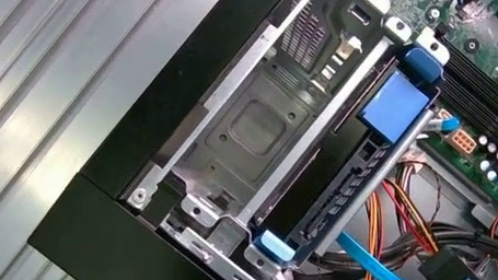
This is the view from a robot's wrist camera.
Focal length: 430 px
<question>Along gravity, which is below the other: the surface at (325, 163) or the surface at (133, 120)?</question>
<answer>the surface at (325, 163)</answer>
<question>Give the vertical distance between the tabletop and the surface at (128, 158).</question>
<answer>6.8 inches</answer>
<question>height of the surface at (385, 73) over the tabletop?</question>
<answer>6.0 inches</answer>
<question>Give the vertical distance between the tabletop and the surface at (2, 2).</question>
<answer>0.0 inches</answer>
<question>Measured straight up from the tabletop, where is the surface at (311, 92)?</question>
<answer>0.0 inches</answer>
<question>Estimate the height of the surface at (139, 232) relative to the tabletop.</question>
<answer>6.8 inches</answer>
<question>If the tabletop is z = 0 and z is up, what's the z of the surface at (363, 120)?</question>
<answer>6.1 inches</answer>
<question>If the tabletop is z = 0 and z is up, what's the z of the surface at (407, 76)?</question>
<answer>5.9 inches</answer>
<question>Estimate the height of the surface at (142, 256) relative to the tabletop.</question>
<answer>6.8 inches</answer>
